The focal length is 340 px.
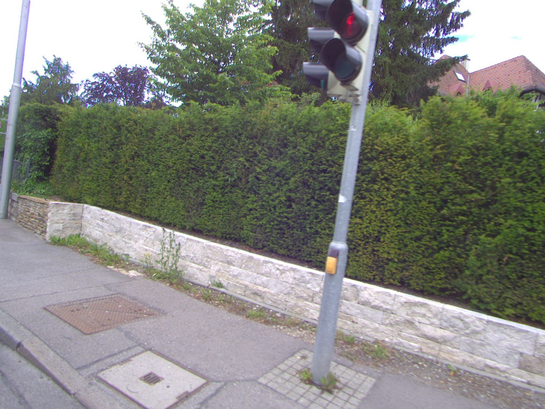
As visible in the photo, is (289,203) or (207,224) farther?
(207,224)

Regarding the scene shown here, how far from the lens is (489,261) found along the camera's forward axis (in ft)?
11.8

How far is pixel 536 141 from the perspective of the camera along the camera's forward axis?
3.58 meters

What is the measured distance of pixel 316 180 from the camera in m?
4.85

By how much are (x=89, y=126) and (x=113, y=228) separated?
3.05 metres

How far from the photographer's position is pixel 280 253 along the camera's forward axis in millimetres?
5013

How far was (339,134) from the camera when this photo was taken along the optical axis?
15.7 feet

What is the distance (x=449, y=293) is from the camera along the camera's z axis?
3924 millimetres

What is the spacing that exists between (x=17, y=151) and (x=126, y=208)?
20.9ft

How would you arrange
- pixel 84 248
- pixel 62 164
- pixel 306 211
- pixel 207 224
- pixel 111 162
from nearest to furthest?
pixel 306 211, pixel 207 224, pixel 84 248, pixel 111 162, pixel 62 164

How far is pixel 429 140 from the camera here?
4.15 metres

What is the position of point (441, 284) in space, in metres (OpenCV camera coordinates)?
(1.96, 0.89, 3.84)

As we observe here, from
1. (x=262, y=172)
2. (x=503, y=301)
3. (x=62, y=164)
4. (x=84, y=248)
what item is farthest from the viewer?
(x=62, y=164)

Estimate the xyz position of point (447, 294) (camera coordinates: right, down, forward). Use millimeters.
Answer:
(2091, 1044, 3981)

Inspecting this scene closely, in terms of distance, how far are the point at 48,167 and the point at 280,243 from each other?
390 inches

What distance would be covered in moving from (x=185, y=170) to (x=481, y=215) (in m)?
4.76

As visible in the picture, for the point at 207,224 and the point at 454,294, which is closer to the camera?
the point at 454,294

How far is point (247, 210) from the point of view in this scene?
540 centimetres

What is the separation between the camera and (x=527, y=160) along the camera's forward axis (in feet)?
11.9

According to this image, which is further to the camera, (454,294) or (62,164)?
(62,164)

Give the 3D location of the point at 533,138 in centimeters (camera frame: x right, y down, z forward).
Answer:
(279, -68, 358)

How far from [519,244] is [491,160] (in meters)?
0.93

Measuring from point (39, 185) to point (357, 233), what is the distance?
9227 millimetres
